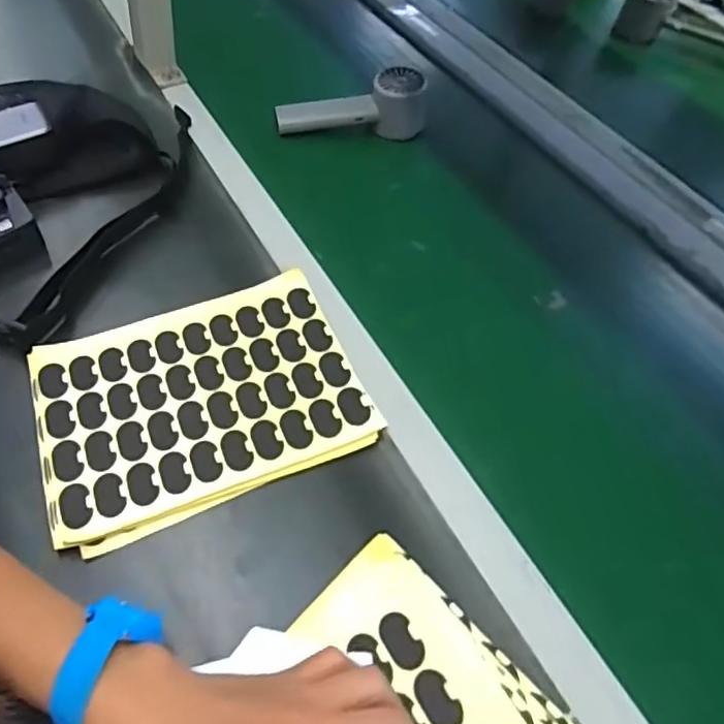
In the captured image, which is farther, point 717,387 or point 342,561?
point 717,387

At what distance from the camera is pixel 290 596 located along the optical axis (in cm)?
40.2

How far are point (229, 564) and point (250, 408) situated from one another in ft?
0.341

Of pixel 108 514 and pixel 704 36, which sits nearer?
pixel 108 514

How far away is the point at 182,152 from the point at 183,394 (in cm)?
26.3

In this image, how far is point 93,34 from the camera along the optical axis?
2.416 feet

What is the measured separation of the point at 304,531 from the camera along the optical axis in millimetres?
423

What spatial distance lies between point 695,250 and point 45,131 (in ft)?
1.990

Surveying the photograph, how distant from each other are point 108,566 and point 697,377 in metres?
0.467

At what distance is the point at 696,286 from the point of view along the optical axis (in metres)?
0.589

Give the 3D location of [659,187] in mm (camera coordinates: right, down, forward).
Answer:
(292, -181, 662)

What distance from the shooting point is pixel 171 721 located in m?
0.296

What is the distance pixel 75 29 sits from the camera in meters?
0.769

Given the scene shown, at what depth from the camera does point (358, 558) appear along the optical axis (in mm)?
412

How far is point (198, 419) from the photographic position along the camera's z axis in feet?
1.461

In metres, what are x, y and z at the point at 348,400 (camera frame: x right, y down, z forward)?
(-0.014, 0.024, 0.463)

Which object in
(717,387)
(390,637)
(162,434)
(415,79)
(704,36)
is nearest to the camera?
(390,637)

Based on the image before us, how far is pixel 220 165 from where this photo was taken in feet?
1.948

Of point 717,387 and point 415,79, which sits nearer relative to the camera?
point 717,387

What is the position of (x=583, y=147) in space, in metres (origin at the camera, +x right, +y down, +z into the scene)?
(0.228, -0.232, 0.679)

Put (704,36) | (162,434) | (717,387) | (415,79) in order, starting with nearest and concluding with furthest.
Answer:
1. (162,434)
2. (717,387)
3. (415,79)
4. (704,36)

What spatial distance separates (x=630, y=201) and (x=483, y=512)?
1.202 ft

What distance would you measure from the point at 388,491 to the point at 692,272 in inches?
13.98
